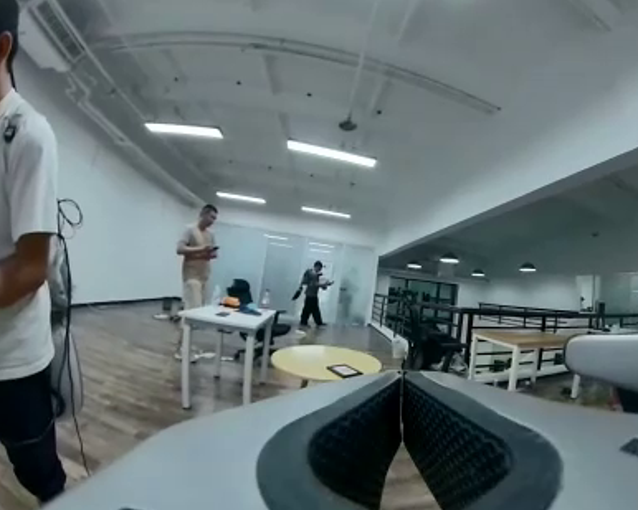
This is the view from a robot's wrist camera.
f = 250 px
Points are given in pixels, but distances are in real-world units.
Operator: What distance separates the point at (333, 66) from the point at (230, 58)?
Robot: Approximately 1.39 metres.
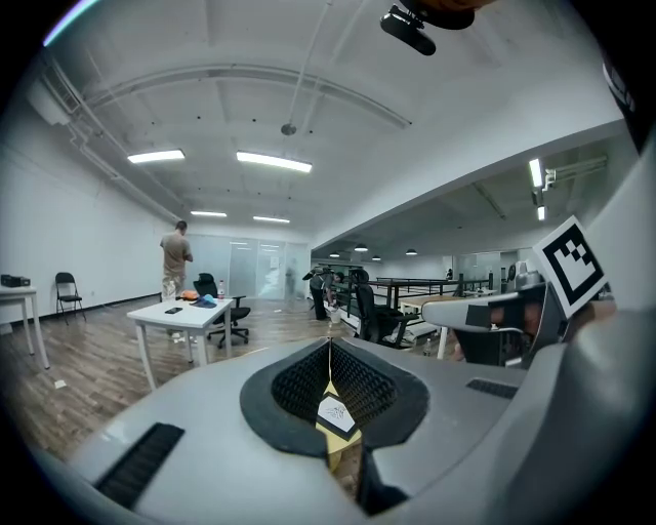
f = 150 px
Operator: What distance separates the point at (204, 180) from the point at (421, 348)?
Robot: Approximately 6.76 metres.
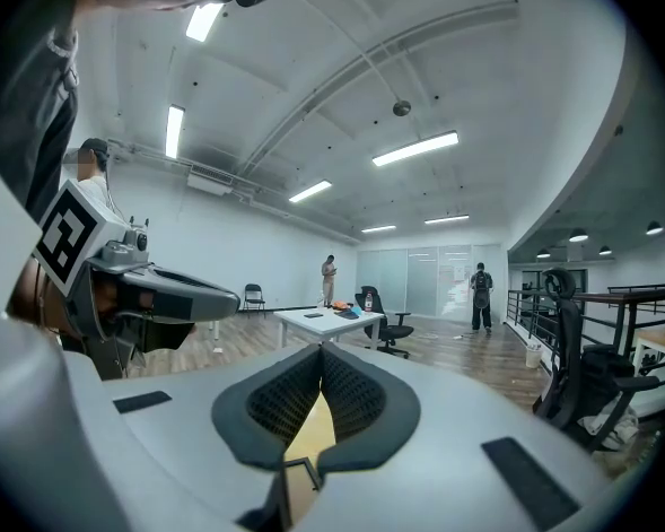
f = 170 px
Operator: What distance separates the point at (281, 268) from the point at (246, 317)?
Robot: Approximately 1.79 metres.
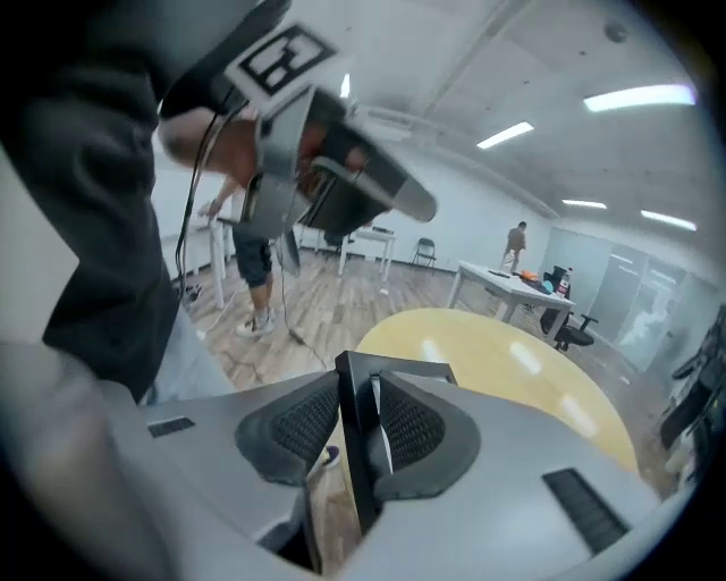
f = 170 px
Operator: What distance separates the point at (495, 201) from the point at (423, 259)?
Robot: Approximately 2.66 metres.
